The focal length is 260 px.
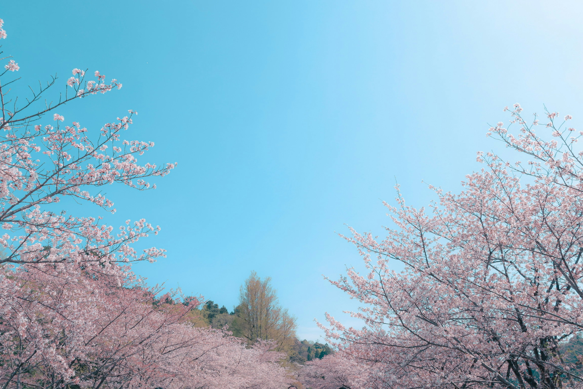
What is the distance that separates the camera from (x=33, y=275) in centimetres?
820

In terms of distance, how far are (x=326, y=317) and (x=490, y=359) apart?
3020mm

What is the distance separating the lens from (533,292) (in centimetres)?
452

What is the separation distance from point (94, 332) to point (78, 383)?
1.47 m

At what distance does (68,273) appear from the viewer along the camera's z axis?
15.2ft

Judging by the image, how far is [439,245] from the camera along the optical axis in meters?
6.16

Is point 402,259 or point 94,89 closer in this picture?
point 94,89

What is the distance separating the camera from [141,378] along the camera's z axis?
9.16 meters

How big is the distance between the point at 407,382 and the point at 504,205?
12.9 ft

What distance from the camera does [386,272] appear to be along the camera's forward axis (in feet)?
17.8

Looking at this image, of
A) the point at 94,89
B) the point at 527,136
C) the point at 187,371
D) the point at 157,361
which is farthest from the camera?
the point at 187,371

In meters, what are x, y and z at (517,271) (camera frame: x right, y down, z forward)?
(4.67, 1.59, 5.38)

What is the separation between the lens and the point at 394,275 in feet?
19.3

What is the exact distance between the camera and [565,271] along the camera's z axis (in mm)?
4500

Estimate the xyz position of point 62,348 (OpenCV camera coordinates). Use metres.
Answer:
(-5.24, 3.51, 5.94)

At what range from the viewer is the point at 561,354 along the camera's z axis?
191 inches

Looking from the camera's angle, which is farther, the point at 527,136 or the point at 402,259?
the point at 402,259

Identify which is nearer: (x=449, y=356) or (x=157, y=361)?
(x=449, y=356)

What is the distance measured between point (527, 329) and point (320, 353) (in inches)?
1888

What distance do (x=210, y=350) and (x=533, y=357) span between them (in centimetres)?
1156

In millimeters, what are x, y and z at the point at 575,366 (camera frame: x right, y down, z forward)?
(5076, 3063, 4641)

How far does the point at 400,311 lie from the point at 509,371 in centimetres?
274

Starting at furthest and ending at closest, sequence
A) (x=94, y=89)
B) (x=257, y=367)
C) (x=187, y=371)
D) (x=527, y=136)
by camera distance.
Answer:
1. (x=257, y=367)
2. (x=187, y=371)
3. (x=527, y=136)
4. (x=94, y=89)
